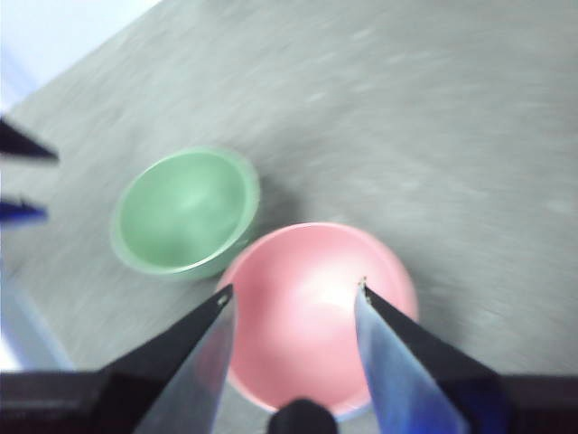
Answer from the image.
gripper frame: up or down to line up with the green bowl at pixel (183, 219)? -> Down.
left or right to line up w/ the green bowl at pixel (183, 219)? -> Left.
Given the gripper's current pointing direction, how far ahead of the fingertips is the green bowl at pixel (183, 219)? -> 32.9 centimetres.
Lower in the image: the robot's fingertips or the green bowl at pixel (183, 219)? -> The robot's fingertips.
